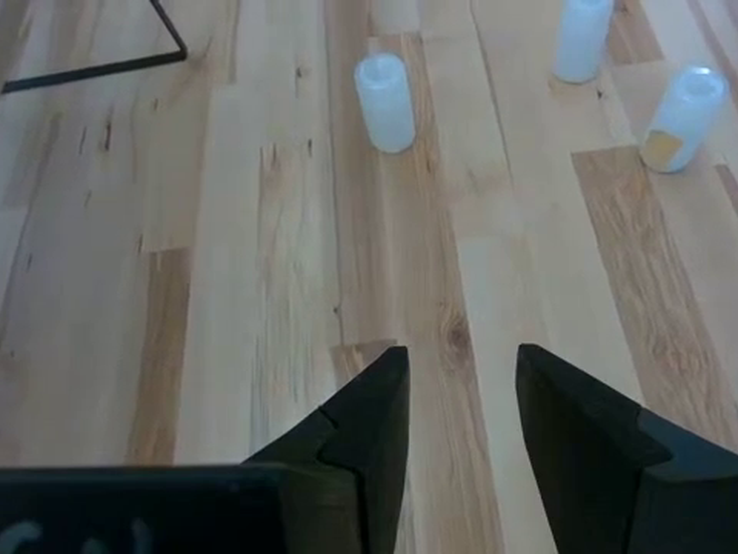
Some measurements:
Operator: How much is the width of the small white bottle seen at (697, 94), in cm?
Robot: 3.1 centimetres.
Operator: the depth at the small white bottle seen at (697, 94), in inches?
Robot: 11.2 inches.
